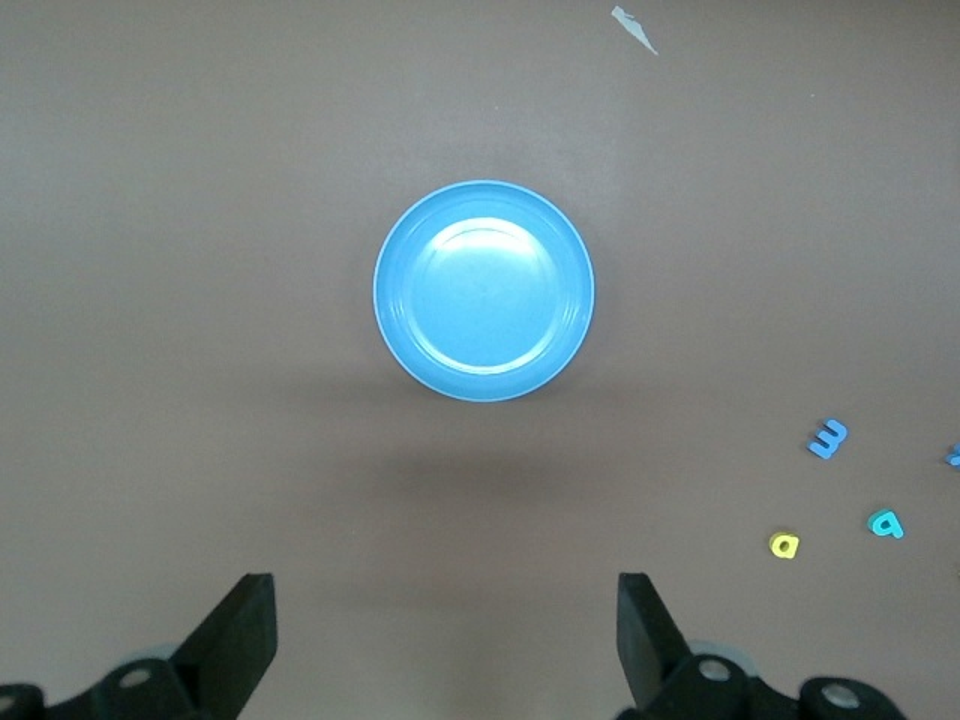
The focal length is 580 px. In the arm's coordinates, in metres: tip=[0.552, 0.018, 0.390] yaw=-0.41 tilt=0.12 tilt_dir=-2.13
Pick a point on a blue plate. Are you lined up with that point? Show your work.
Blue plate: pixel (485, 273)
Going straight down, the gripper lands at: (480, 348)
Error right in the picture: about 0.006 m
Error up in the picture: about 0.069 m
Picture right, in the arm's axes = (cos(yaw), sin(yaw)) = (cos(-0.41), sin(-0.41)) = (0.917, -0.399)
Picture up, in the arm's axes = (-sin(yaw), cos(yaw)) = (0.399, 0.917)
Move = error right * picture right + error up * picture up = 0.006 * (0.917, -0.399) + 0.069 * (0.399, 0.917) = (0.033, 0.061) m
Target = tip + move = (0.552, 0.018) + (0.033, 0.061) = (0.585, 0.079) m
Length of the move = sqrt(0.033^2 + 0.061^2) = 0.069 m
Lined up (within 0.02 m)? 0.069 >= 0.02, so no
